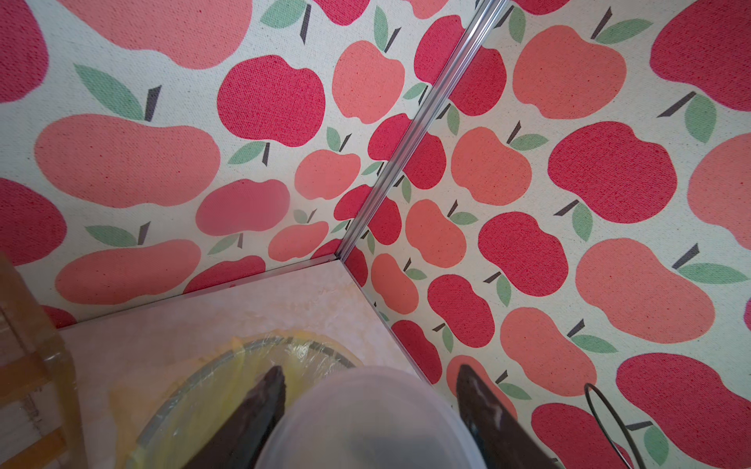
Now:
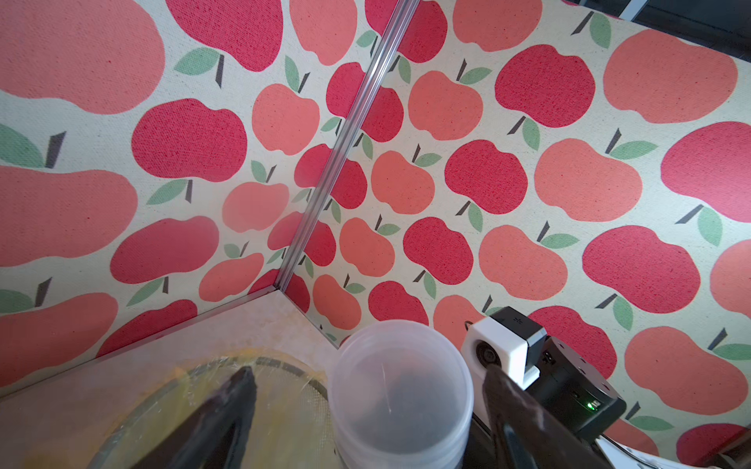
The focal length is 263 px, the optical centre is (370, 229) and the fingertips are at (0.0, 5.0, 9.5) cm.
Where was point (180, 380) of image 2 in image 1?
[235, 353]
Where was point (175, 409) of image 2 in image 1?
[229, 379]
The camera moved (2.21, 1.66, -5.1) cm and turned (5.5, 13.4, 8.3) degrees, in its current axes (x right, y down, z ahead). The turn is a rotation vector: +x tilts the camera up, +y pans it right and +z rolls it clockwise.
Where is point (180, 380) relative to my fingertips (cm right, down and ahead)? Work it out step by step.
Same point in image 1: (235, 353)
Lens distortion: small
With the camera's turn undone = (235, 353) rotated by (-5.5, -13.4, -8.3) degrees = (160, 438)
Shift in y = 438 − 380 = 58 px
Pixels from centre = 438 − 229 = 209 px
Depth = (focal length × move down − pixels from centre × move ahead) / shift = (263 × 1.66 − 209 × (-5.1)) / 58 = (436.58 − (-1065.9)) / 58 = 1502.48 / 58 = 25.9 cm
Right of the camera ≈ -18.8 cm
Down from the camera ≈ 14.0 cm
Offset = (right, down, depth) − fingertips = (-18.8, 14.0, 25.9) − (0.0, 5.0, 9.5) = (-18.8, 9.0, 16.4) cm
Between the fingers? no
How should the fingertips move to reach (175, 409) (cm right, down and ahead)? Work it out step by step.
Same point in image 1: (229, 379)
Lens distortion: small
With the camera's turn undone = (229, 379) rotated by (-5.5, -13.4, -8.3) degrees = (155, 475)
Shift in y = 475 − 409 = 66 px
Pixels from centre = 475 − 229 = 246 px
Depth = (focal length × move down − pixels from centre × move ahead) / shift = (263 × 1.66 − 246 × (-5.1)) / 66 = (436.58 − (-1254.6)) / 66 = 1691.18 / 66 = 25.6 cm
Right of the camera ≈ -19.1 cm
Down from the camera ≈ 16.4 cm
Offset = (right, down, depth) − fingertips = (-19.1, 16.4, 25.6) − (0.0, 5.0, 9.5) = (-19.1, 11.4, 16.1) cm
Between the fingers? no
